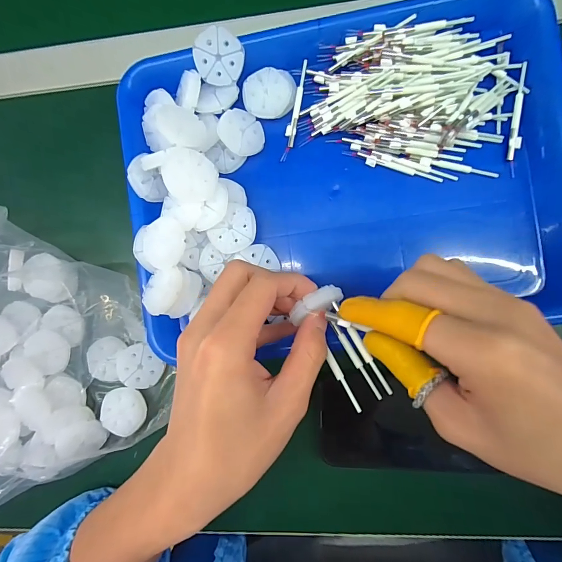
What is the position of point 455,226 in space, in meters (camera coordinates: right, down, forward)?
(0.138, -0.043, 0.266)

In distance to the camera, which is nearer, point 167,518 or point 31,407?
point 167,518

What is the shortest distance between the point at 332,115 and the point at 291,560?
430 mm

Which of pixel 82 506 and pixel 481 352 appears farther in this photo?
pixel 82 506

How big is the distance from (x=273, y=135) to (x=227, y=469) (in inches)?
9.61

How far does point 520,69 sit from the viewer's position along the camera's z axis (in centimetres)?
24.9

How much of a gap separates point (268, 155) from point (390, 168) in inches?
3.93

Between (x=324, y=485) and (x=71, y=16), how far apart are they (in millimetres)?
1180

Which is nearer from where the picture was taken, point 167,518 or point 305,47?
point 167,518

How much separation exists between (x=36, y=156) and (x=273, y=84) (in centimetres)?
25.7

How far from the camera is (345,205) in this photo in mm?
275

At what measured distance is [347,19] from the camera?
253 millimetres

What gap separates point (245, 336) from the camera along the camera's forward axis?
0.574 feet

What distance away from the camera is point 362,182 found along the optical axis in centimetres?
27.2

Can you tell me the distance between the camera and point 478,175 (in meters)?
0.26

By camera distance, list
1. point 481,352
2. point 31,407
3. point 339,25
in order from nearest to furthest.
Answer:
1. point 481,352
2. point 339,25
3. point 31,407

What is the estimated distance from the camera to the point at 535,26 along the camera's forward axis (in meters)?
0.24

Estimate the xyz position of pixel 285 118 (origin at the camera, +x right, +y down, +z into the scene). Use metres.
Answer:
(0.004, -0.134, 0.277)

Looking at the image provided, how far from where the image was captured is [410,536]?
32.8 cm

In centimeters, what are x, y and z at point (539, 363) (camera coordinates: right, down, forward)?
(10.7, 3.4, 13.9)

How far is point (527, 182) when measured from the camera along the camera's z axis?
260mm

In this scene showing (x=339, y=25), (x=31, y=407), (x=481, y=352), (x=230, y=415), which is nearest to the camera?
(x=481, y=352)
